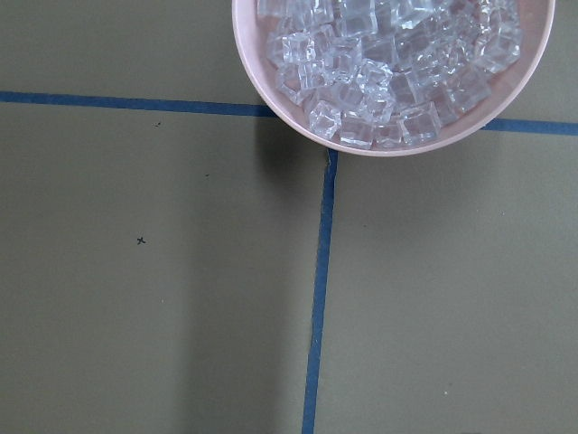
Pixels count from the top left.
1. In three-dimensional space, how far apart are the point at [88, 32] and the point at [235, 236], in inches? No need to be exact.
9 inches
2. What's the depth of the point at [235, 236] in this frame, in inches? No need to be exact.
15 inches
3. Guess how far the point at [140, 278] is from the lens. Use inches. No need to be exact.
15 inches
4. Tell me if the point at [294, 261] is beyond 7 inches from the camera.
Yes
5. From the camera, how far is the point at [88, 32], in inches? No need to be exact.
16 inches
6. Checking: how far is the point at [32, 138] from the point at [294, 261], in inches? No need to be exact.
11 inches
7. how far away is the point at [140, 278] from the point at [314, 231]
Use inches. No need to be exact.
7 inches
